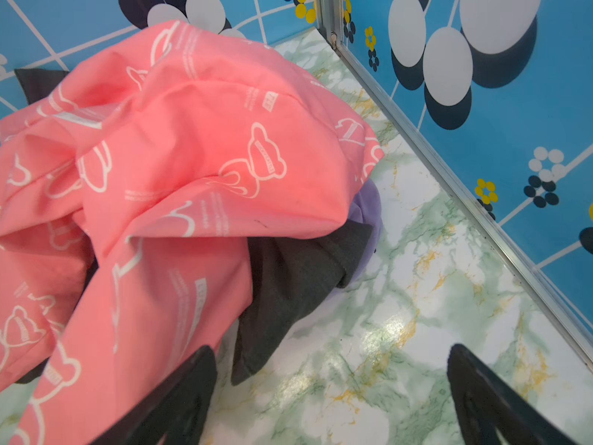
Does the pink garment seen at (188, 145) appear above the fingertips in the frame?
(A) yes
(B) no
A
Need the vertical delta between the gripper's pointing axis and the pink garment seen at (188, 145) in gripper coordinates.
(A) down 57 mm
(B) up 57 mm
B
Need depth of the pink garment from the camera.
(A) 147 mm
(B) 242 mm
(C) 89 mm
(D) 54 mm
A
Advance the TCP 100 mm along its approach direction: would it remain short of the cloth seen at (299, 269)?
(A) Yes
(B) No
B
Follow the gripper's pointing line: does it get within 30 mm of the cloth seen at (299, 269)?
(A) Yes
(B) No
A
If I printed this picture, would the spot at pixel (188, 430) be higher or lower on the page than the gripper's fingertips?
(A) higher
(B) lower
B
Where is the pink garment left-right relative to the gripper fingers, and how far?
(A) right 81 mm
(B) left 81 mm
B
